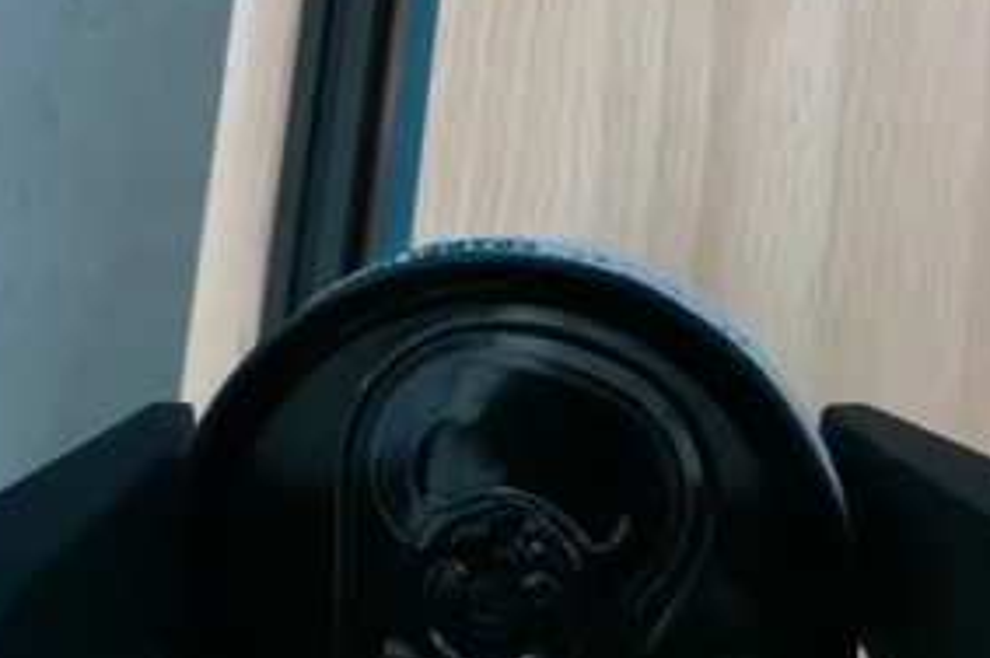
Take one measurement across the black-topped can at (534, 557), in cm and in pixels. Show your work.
Actual size ≈ 5.5 cm
Endpoints: (184, 554), (849, 560)
Size in pixels = √((849 - 184)² + (560 - 554)²) = 665 px
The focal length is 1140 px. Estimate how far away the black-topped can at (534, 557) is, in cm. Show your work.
Depth = focal length · actual size / size in pixels = 1140 · 5.5 / 665 = 9.4 cm
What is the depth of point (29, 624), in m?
0.070
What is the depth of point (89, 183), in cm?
119.4
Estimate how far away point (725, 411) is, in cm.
9.2
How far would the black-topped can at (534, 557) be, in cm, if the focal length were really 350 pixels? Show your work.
Depth = focal length · actual size / size in pixels = 350 · 5.5 / 665 = 2.9 cm
